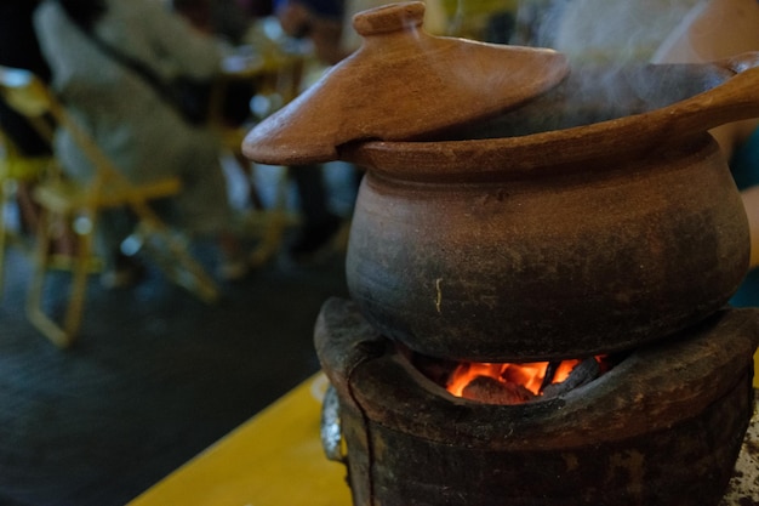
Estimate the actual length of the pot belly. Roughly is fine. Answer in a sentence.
I'd put the pot belly at 8 in.
